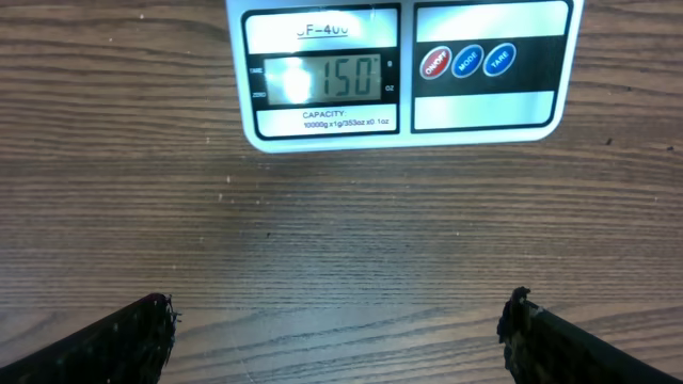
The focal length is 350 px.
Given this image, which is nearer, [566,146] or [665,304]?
[566,146]

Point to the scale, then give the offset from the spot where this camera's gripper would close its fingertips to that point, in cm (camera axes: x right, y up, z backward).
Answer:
[491, 111], offset (7.1, 7.2, -6.8)

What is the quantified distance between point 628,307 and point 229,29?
0.268m

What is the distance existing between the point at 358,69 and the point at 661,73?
0.156 m

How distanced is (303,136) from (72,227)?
142mm

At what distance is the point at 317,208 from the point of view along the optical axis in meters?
0.190

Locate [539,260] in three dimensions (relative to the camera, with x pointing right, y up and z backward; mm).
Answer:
(113, -39, -199)

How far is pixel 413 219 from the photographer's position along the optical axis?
0.192 meters

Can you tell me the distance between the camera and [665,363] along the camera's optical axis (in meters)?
0.217

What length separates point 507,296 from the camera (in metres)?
0.204

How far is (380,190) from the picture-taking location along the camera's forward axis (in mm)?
188

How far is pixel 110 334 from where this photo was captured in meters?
0.072

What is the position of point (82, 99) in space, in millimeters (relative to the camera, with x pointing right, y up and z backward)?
(-132, 47, -175)

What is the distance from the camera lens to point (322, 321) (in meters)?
0.207

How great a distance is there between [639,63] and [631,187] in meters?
0.065

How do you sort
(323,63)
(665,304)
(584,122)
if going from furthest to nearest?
(665,304) → (584,122) → (323,63)

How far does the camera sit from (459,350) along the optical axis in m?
0.213

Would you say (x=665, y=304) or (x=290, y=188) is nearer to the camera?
(x=290, y=188)
